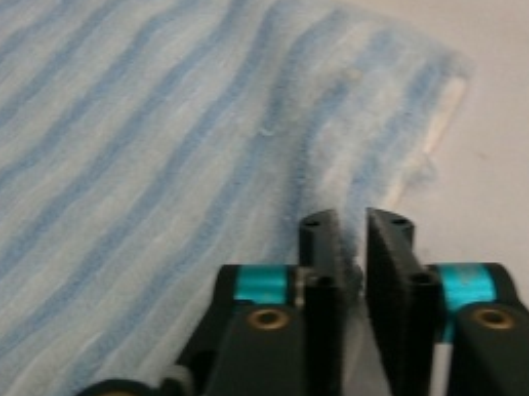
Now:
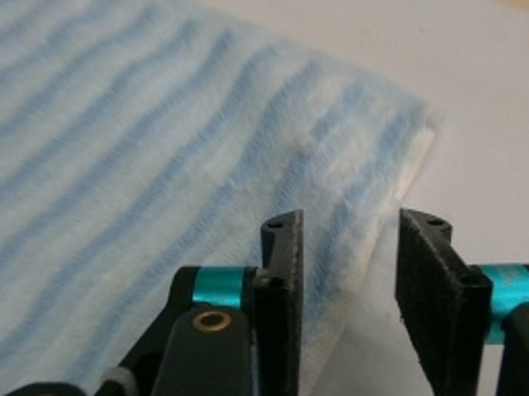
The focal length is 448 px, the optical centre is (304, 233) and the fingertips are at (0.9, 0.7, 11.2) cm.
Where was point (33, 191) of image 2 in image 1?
[67, 153]
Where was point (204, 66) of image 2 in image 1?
[225, 19]
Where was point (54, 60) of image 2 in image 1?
[70, 18]
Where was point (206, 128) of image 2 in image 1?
[233, 80]
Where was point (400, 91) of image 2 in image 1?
[430, 40]
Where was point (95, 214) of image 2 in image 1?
[133, 174]
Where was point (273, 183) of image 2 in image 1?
[304, 129]
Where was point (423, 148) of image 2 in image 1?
[454, 98]
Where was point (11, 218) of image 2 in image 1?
[48, 181]
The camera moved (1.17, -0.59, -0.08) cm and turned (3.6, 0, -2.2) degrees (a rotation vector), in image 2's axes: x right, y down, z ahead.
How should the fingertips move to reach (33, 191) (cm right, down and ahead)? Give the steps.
Match in image 1: (67, 153)
Lens distortion: small
With the camera's turn undone = (67, 153) rotated by (-3.6, 0, 2.2) degrees = (72, 173)
Disparity in x = 72 - 33 = 39 px
Pixels from centre = 72 - 304 = -232 px
Depth = (focal length * move right - pixels from centre * move ahead) / disparity = (448 * 1.17 - (-232) * (-0.08)) / 39 = (524.16 - 18.56) / 39 = 505.6 / 39 = 13.0 cm
Right of the camera = (x - centre x) * depth / focal length = (33 - 304) * 13.0 / 448 = -7.9 cm
Down from the camera = (y - centre y) * depth / focal length = (191 - 233) * 13.0 / 448 = -1.2 cm
From the fingertips = (right, down, depth) - fingertips = (-7.9, -1.2, 13.0) - (0.9, 0.7, 11.2) = (-8.8, -1.9, 1.8) cm
If I closed now, would that point be between the fingertips? no
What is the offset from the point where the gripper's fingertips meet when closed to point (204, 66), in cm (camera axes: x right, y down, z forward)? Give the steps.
Match in image 1: (225, 19)
Lens distortion: small
With the camera's turn undone = (225, 19) rotated by (-3.6, 0, 2.2) degrees = (235, 50)
Disparity in x = 235 - 204 = 31 px
Pixels from centre = 235 - 304 = -69 px
Depth = (focal length * move right - pixels from centre * move ahead) / disparity = (448 * 1.17 - (-69) * (-0.08)) / 31 = (524.16 - 5.52) / 31 = 518.64 / 31 = 16.7 cm
Right of the camera = (x - centre x) * depth / focal length = (204 - 304) * 16.7 / 448 = -3.7 cm
Down from the camera = (y - centre y) * depth / focal length = (66 - 233) * 16.7 / 448 = -6.2 cm
From the fingertips = (right, down, depth) - fingertips = (-3.7, -6.2, 16.7) - (0.9, 0.7, 11.2) = (-4.6, -6.9, 5.5) cm
If I closed now, would that point be between the fingertips? no
